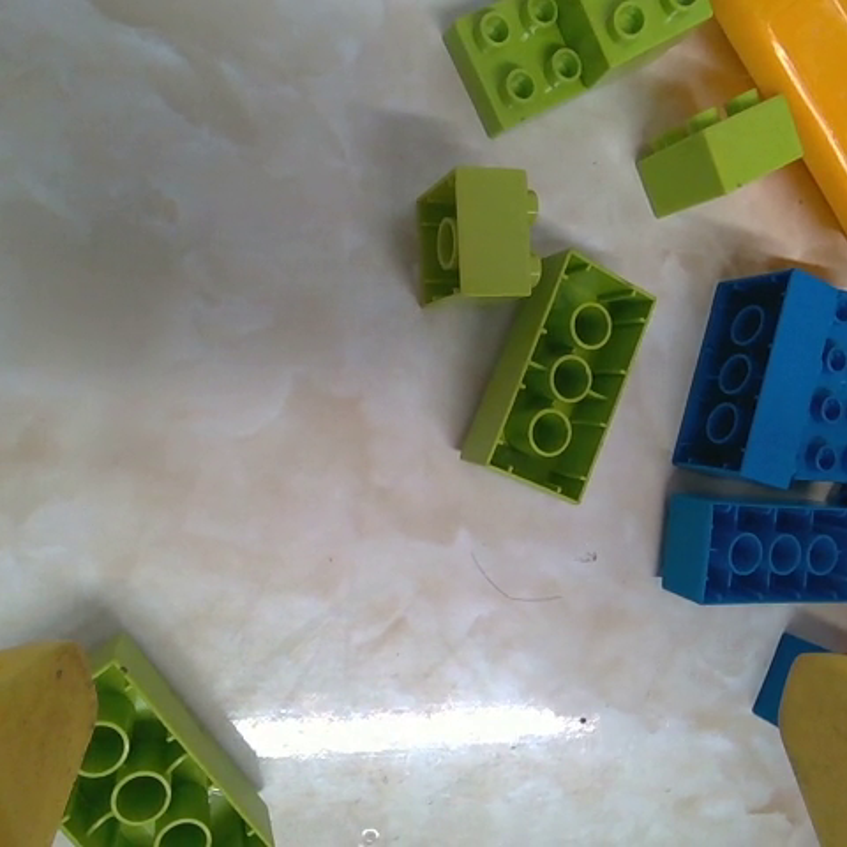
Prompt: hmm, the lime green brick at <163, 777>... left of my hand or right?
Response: Left

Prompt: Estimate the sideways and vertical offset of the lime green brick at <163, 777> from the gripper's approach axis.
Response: 64 mm to the left, then 72 mm down

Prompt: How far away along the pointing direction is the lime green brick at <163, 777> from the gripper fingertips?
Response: About 40 mm

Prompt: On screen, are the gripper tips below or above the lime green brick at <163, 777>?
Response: Above

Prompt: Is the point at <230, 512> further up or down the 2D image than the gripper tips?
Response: Up

